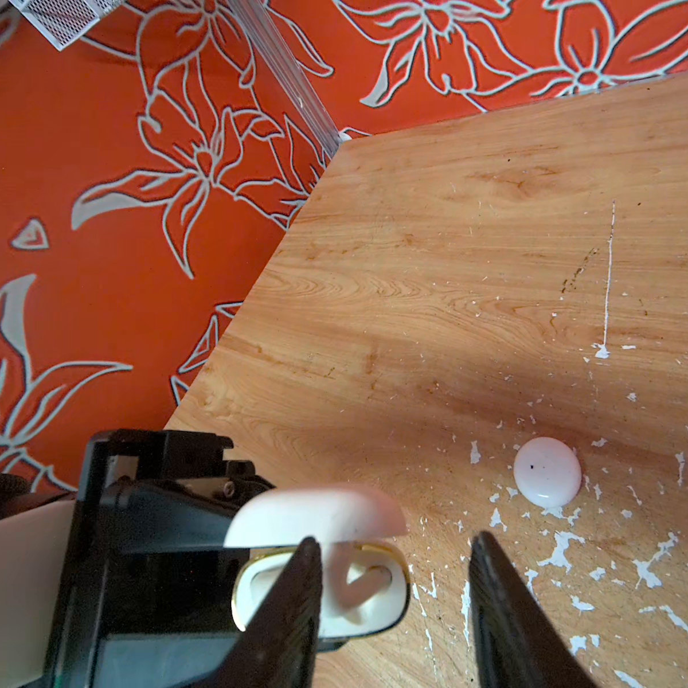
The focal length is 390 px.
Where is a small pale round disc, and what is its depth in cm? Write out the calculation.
Pixel: (546, 464)
Edge pixels: (524, 495), (570, 449)
Span in pixels = √((570 - 524)² + (495 - 449)²) = 65 px
True span ≈ 4.9 cm
Depth = focal length × true span / span in pixels = 390 × 4.9 / 65 = 29.4 cm
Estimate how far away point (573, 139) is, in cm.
49.2
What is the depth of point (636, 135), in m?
0.446
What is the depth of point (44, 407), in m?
0.524
